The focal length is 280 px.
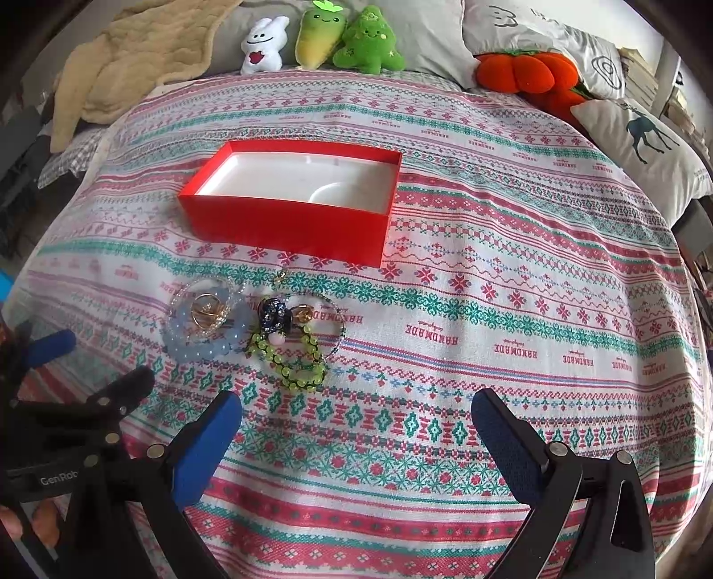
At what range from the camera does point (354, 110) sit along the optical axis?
326 mm

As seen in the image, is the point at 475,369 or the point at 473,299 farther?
the point at 473,299

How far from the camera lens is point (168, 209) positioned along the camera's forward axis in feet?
0.759

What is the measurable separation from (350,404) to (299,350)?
0.050 metres

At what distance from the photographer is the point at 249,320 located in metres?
0.193

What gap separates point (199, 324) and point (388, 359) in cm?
14.6

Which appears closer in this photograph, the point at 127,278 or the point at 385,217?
the point at 385,217

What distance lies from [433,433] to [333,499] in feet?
0.244

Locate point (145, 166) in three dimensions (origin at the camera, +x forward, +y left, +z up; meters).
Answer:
(0.284, 0.330, 0.228)

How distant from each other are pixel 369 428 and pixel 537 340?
0.503 feet

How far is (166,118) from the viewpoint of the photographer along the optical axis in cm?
34.5

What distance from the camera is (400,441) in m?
0.150

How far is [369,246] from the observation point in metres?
0.200

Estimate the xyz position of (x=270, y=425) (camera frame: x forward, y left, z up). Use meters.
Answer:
(0.158, 0.055, -0.071)

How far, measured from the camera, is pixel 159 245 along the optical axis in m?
0.211

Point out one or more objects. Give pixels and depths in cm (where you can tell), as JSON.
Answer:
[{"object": "patterned cloth", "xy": [490, 276], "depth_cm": 21.8}, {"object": "orange pumpkin cushion", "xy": [530, 74]}, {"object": "yellow-green bead bracelet", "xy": [298, 373]}, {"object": "pale blue bead bracelet", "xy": [195, 350]}]

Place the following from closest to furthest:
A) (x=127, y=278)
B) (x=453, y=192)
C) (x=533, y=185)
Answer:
(x=127, y=278), (x=453, y=192), (x=533, y=185)

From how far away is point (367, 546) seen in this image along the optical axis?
0.387 feet
